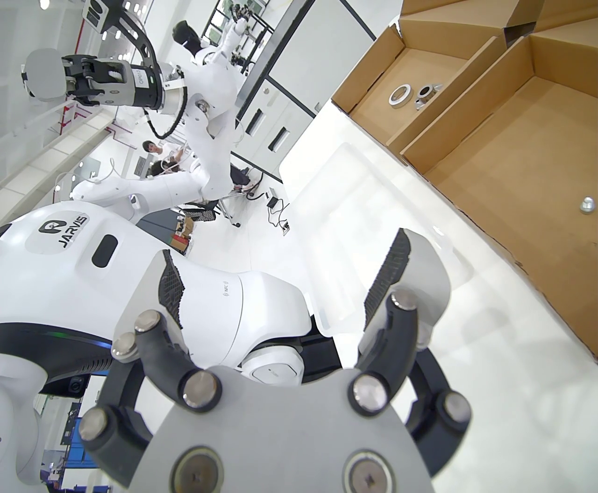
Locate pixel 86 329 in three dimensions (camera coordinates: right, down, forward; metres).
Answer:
(-0.282, 0.126, 0.302)

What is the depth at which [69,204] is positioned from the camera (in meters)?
0.369

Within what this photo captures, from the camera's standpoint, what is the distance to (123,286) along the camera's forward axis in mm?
346

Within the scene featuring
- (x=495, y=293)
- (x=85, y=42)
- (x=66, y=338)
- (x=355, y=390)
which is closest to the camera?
(x=355, y=390)

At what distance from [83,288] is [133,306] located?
314 millimetres

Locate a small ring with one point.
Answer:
(400, 95)

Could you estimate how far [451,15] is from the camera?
14.26 inches

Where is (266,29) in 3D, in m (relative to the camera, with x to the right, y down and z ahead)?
(-0.246, -2.369, 2.378)

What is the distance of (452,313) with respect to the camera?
0.273m

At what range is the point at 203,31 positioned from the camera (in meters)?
4.519

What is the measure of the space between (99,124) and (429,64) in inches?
316.21

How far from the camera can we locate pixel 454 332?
26.5cm

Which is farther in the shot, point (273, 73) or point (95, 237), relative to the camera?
point (273, 73)

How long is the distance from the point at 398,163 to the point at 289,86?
2.239 ft

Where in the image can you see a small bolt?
(586, 203)

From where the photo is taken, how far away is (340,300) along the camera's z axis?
1.379 feet

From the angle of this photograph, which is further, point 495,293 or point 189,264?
point 189,264

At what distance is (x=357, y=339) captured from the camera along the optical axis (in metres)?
0.364

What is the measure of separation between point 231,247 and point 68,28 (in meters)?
6.130
